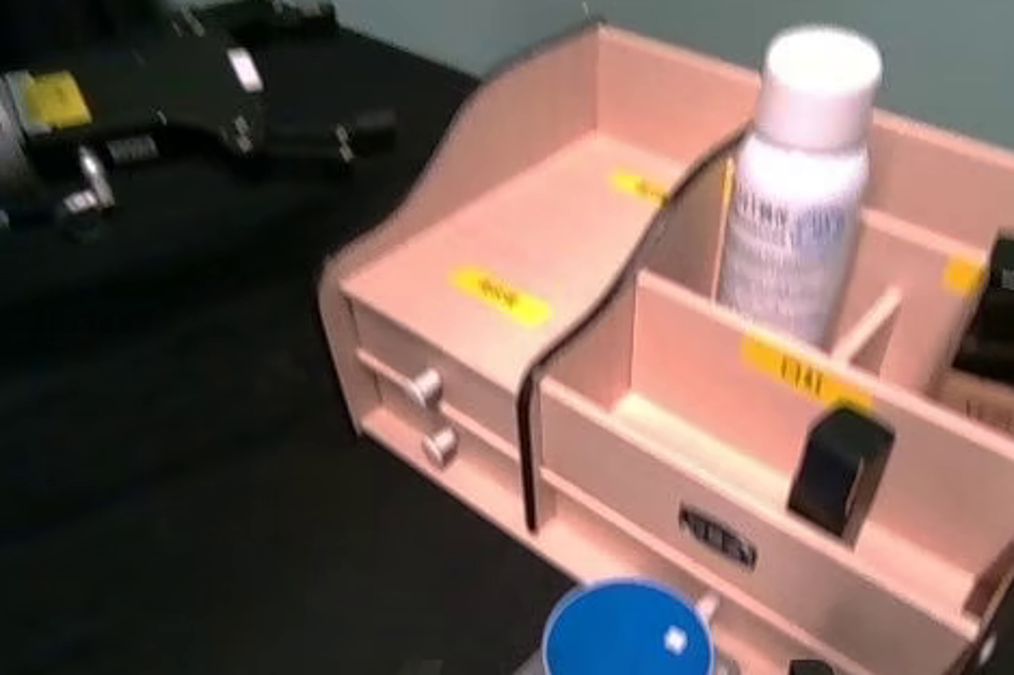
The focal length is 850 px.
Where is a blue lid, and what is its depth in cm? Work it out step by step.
Location: (628, 645)
Endpoints: (543, 653), (712, 653)
Size in the image = 712 - 543 = 169 px
Real size ≈ 5.2 cm
Depth = focal length · real size / size in the image = 850 · 5.2 / 169 = 26.2 cm
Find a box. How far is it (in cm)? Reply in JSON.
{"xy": [530, 340], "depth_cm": 32.8}
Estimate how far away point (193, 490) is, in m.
0.38
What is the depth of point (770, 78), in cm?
25.6
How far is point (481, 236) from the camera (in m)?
0.38
